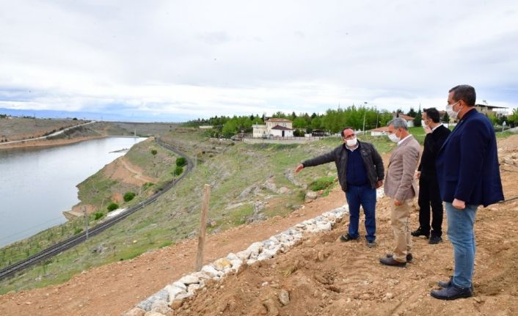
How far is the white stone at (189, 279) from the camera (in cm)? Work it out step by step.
Endpoints: (178, 280), (198, 278)
Actual size ≈ 35.8 cm
Apparent size = √((198 - 178)² + (280 - 278)²) = 20 px
Focal length ≈ 340 px
Distance = focal length × actual size / apparent size = 340 × 35.8 / 20 = 608.6 cm
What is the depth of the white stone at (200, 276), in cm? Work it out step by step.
Endpoints: (193, 276), (209, 275)
Actual size ≈ 28.2 cm
Apparent size = √((209 - 193)² + (276 - 275)²) = 16 px
Distance = focal length × actual size / apparent size = 340 × 28.2 / 16 = 599.2 cm
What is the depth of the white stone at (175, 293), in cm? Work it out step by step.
Endpoints: (167, 295), (187, 287)
Actual size ≈ 35.5 cm
Apparent size = √((187 - 167)² + (295 - 287)²) = 22 px
Distance = focal length × actual size / apparent size = 340 × 35.5 / 22 = 548.6 cm
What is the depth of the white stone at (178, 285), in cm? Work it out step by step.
Endpoints: (172, 283), (187, 287)
Actual size ≈ 25.9 cm
Apparent size = √((187 - 172)² + (287 - 283)²) = 16 px
Distance = focal length × actual size / apparent size = 340 × 25.9 / 16 = 550.4 cm
